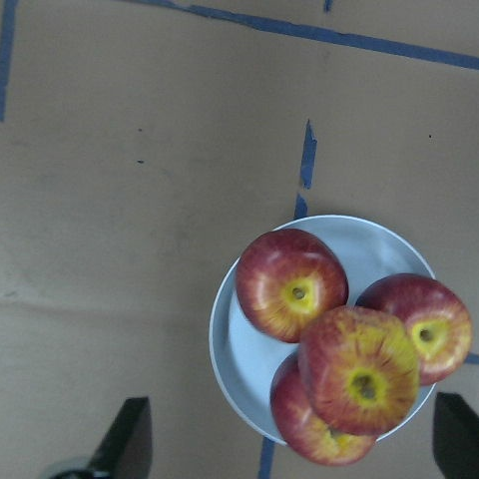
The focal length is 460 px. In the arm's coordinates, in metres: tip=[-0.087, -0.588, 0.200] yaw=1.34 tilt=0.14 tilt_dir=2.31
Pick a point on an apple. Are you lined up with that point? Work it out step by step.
Apple: at (289, 276)
Where the gripper would land: (258, 334)
Gap right in the image ≈ 0.019 m
Gap up in the image ≈ 0.037 m
Image right, in the arm's axes = (cos(yaw), sin(yaw)) = (cos(1.34), sin(1.34)) = (0.229, 0.973)
Image up, in the arm's axes = (-sin(yaw), cos(yaw)) = (-0.973, 0.229)
Move = gap right * image right + gap up * image up = 0.019 * (0.229, 0.973) + 0.037 * (-0.973, 0.229) = (-0.032, 0.027) m
New position = tip + move = (-0.087, -0.588) + (-0.032, 0.027) = (-0.119, -0.561) m
Distance to move = sqrt((-0.032)^2 + 0.027^2) = 0.042 m
Lined up (within 0.02 m)? 0.042 >= 0.02, so no
